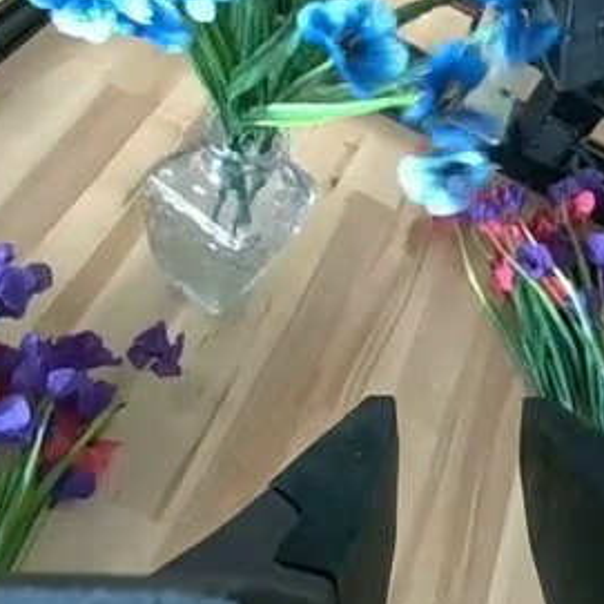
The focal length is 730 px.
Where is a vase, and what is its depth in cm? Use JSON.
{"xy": [230, 195], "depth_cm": 35.0}
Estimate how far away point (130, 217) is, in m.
0.443
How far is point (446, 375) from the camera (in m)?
0.461
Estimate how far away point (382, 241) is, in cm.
50.1
